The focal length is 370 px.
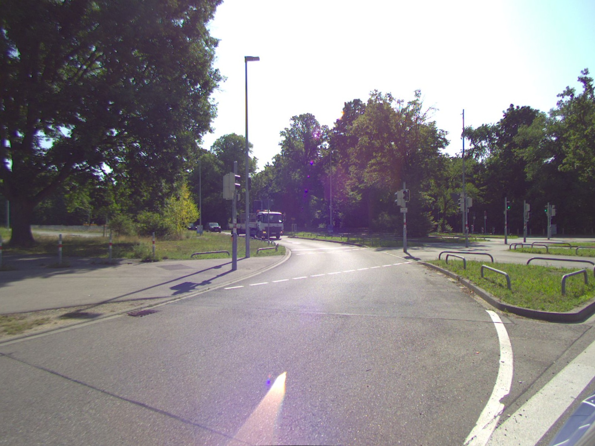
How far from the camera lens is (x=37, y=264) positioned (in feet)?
40.0

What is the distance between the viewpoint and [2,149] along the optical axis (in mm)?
22721

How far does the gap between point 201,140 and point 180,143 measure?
707cm

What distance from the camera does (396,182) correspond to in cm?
3703

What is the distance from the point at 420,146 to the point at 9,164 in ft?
111

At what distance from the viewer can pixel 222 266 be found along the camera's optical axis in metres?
12.7

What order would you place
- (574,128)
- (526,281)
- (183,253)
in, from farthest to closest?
(574,128), (183,253), (526,281)

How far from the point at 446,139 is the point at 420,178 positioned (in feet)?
16.7

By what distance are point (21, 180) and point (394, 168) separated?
30.0 metres

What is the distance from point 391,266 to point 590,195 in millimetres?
51981

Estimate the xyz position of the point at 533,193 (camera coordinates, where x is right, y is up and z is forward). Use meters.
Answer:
(35.48, 4.20, 55.38)

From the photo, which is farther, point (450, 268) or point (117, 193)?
point (117, 193)

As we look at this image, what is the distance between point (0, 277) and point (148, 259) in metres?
4.67

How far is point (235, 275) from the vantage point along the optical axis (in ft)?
36.5

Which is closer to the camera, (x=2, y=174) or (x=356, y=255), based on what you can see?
(x=356, y=255)

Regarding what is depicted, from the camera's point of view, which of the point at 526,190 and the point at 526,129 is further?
the point at 526,190

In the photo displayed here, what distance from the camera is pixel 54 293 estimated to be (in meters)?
7.83

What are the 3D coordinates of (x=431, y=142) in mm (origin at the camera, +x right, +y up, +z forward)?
(12938, 7533, 35618)

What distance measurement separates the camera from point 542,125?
49.7 m

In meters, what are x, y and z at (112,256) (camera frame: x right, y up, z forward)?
(-6.41, -1.11, 12.80)

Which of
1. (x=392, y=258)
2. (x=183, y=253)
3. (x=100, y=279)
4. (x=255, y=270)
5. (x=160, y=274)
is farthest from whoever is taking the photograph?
(x=183, y=253)

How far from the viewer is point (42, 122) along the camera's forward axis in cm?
2290

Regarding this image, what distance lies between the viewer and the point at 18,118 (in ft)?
72.2
